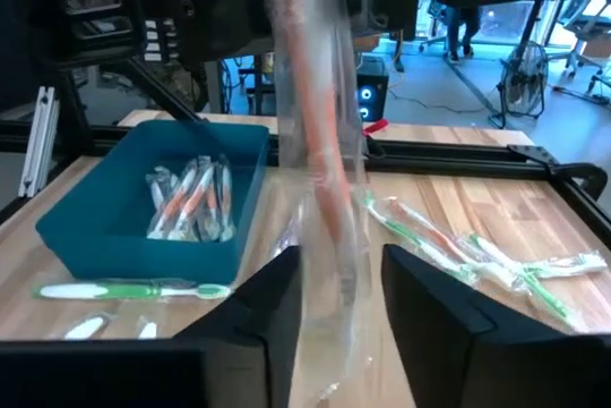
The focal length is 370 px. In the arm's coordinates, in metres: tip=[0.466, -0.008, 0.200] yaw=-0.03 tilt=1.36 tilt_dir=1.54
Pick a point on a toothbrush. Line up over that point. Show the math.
Toothbrush: pixel (69, 290)
Spot straight below the gripper: below the image
Offset right in the image ≈ -0.241 m
Offset up in the image ≈ 0.162 m
Image right, in the arm's axes = (cos(yaw), sin(yaw)) = (cos(-0.03), sin(-0.03)) = (1.000, -0.030)
Image up, in the arm's axes = (-sin(yaw), cos(yaw)) = (0.030, 1.000)
Move = offset right × image right + offset up × image up = -0.241 × (1.000, -0.030) + 0.162 × (0.030, 1.000) = (-0.236, 0.169) m
New position = tip + move = (0.466, -0.008) + (-0.236, 0.169) = (0.230, 0.161) m
Length of the move = √((-0.236)² + 0.169²) = 0.290 m
Lined up already (within 0.02 m)? 0.290 ≥ 0.02, so no
